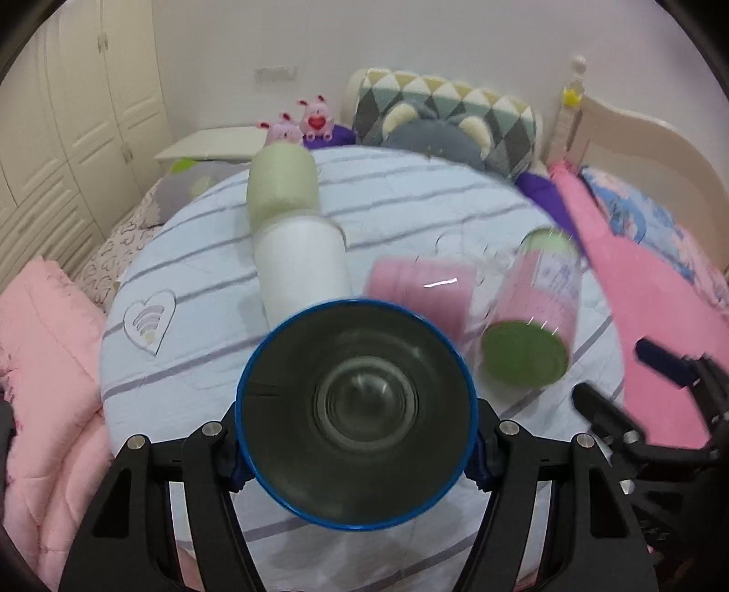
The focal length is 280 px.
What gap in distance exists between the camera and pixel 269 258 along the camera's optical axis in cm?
17.8

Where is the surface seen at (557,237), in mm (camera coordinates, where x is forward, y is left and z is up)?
(199, -176, 54)

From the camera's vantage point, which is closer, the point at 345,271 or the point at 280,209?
the point at 345,271

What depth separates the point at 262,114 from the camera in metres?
1.19

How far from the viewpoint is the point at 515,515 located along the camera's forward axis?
0.04m

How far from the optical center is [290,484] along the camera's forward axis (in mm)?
67

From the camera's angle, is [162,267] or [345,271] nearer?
[345,271]

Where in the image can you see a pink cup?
[419,292]

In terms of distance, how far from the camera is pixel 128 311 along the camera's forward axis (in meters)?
0.21

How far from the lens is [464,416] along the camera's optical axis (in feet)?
0.25

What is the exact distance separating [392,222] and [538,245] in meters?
0.15

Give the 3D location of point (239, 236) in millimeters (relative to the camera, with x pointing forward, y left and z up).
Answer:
(274, 126, 66)

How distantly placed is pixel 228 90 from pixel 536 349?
172.3cm

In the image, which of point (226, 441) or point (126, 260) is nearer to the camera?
point (226, 441)

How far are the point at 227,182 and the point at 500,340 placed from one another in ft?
1.29

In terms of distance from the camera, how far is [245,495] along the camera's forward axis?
0.13 meters

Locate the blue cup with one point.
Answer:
(356, 412)

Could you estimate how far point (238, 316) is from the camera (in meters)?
0.21

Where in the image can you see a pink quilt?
(41, 387)

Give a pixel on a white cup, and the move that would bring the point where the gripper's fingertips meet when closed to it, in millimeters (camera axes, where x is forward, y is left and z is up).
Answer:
[303, 278], offset (34, 32, 47)

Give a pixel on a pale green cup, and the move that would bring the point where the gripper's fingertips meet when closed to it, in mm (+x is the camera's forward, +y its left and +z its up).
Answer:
[283, 187], offset (100, 67, 134)

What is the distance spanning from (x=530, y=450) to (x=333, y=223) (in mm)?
175
